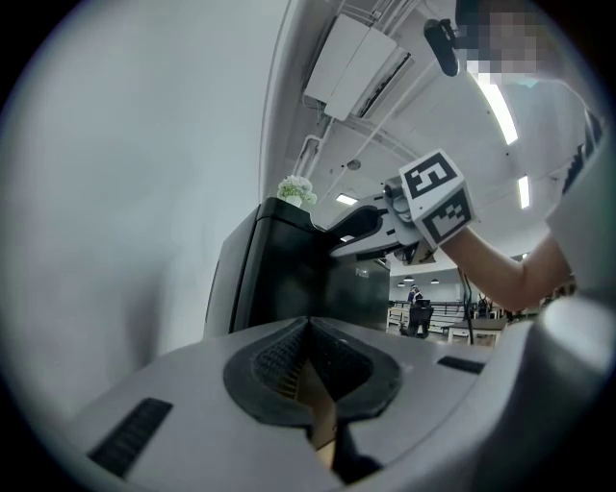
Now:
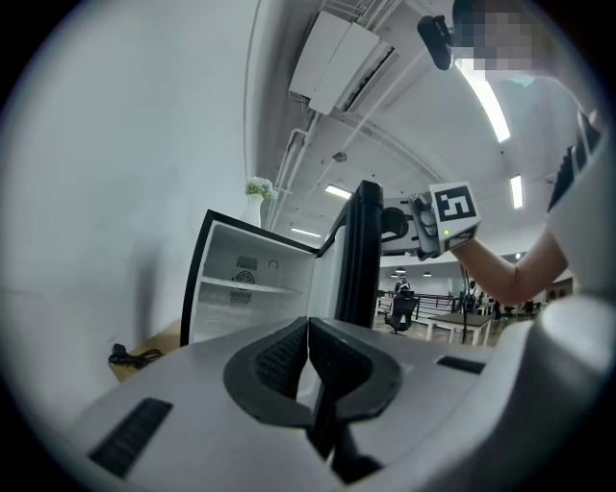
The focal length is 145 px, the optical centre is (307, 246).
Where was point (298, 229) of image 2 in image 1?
hidden
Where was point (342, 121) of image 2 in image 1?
[353, 129]
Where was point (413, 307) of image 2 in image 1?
[429, 317]
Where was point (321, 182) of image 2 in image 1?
[332, 191]
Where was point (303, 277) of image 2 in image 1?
hidden
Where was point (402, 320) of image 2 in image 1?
[419, 330]
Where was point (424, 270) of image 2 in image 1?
[432, 277]
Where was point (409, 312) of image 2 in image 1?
[426, 322]
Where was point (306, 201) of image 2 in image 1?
[314, 211]
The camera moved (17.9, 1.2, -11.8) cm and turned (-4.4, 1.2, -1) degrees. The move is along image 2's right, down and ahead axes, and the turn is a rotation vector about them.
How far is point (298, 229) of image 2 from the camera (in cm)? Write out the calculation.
In image 1: hidden, so can't triangulate
Depth by eye ≈ 522.7 cm
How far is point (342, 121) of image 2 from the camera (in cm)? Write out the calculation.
In image 1: (353, 129)
Lens distortion: too large to triangulate
Depth by eye ≈ 181.8 cm
